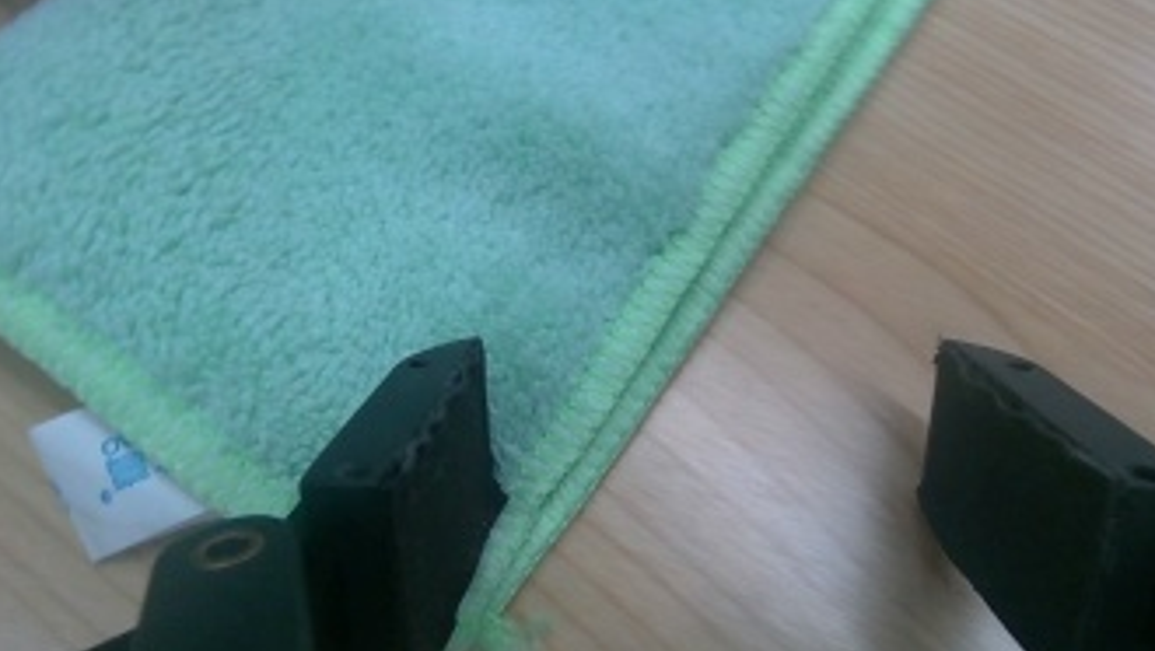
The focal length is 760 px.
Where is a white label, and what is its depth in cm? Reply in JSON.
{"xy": [127, 502], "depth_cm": 10.6}
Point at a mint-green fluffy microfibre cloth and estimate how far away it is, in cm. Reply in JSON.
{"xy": [320, 148], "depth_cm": 11.5}
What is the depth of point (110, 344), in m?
0.101
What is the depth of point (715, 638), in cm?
10.0
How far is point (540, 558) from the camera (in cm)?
10.4
